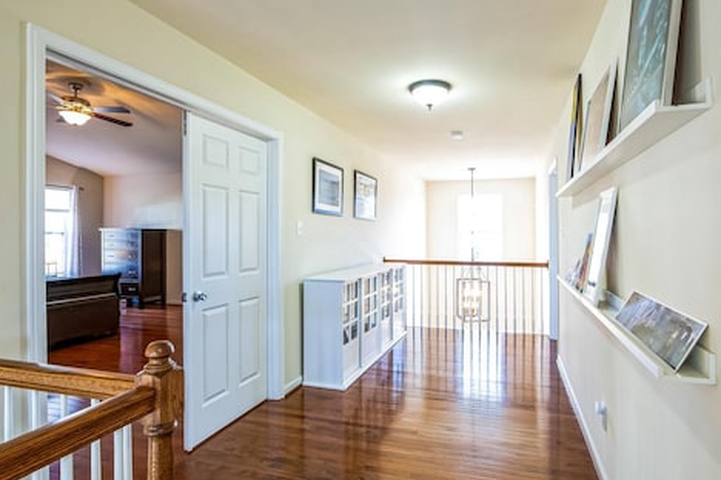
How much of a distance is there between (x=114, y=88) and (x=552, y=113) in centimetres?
448

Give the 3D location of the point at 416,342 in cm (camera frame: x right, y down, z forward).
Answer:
(71, 128, 502)

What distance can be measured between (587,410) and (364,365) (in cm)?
207

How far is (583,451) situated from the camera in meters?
2.29

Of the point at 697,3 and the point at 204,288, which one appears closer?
the point at 697,3

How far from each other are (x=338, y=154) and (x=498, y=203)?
4670 millimetres

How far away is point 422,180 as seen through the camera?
8.10m

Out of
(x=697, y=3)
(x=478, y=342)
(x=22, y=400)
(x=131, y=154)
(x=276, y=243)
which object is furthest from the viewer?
(x=131, y=154)

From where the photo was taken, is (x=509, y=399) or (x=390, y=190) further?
(x=390, y=190)

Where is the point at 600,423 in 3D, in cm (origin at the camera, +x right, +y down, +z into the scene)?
(128, 98, 205)

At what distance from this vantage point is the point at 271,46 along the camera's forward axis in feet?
8.56

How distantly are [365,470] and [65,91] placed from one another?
4.97m

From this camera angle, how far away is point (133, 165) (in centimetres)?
839

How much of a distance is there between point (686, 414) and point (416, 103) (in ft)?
9.96

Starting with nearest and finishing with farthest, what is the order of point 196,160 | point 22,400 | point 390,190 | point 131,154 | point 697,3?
1. point 697,3
2. point 22,400
3. point 196,160
4. point 390,190
5. point 131,154

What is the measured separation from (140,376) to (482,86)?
295 cm

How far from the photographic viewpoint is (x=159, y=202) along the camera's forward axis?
339 inches

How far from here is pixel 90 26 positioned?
201 centimetres

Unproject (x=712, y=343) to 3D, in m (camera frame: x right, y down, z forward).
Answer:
(0.85, 0.25, 0.91)

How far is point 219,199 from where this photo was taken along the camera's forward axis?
286cm

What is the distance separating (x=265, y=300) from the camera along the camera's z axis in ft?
10.8

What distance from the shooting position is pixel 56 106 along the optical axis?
5.04 metres
